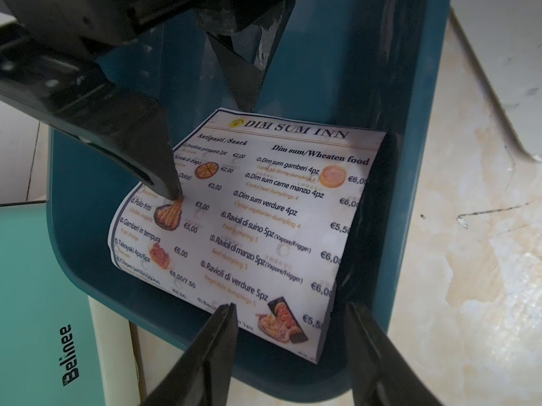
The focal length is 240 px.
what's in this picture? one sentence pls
A printed Dim Sum Inn menu sits inside a dark teal plastic bin, with black gripper fingers reaching in from the top and bottom edges.
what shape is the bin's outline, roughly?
Rectangular with rounded corners
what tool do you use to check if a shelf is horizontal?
A spirit level
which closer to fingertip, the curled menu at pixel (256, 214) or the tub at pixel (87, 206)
It's the curled menu that's closer.
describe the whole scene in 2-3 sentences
A dark blue-green bin rests on a pale, marbled surface with a paper menu lying curled inside it. Black gripper parts come into view from the top left and the bottom. A mint green item marked Belinee is at the lower left, and part of a flat greyish object shows at the top right.
